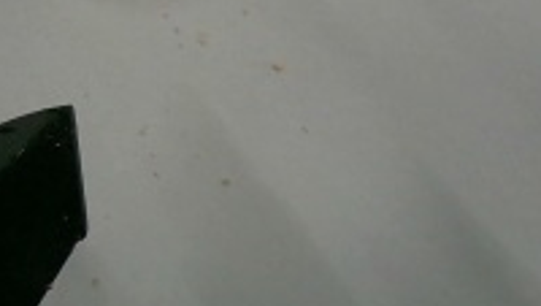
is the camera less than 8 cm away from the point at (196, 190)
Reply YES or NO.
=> NO.
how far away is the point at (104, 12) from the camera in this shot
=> 15.1 cm.
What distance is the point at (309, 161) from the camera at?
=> 13.6 cm.
